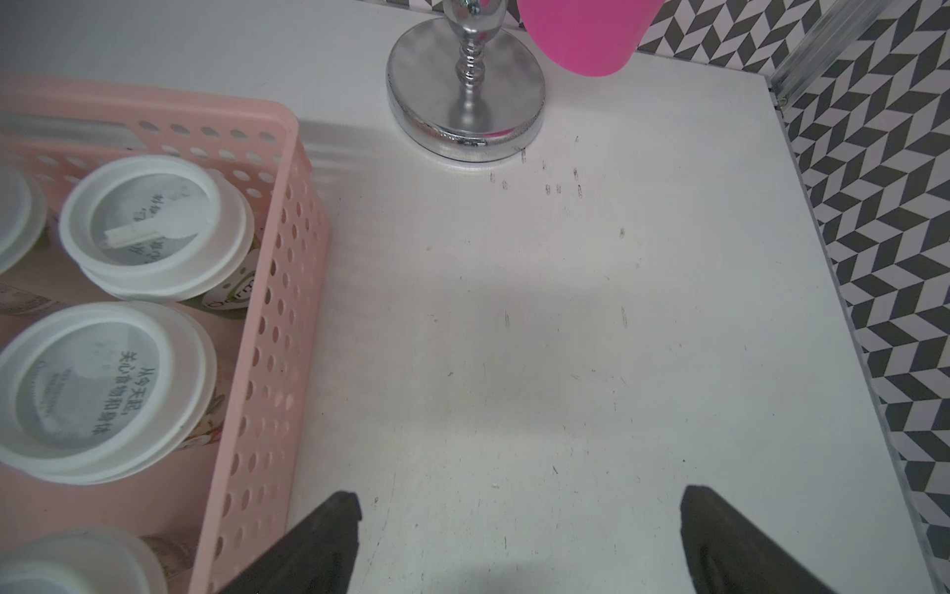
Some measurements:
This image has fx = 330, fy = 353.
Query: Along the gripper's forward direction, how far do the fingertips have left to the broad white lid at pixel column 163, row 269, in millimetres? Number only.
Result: 82
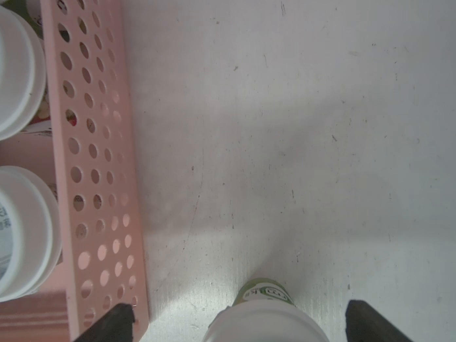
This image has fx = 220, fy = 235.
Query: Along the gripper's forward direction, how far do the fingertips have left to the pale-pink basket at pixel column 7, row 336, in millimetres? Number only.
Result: 53
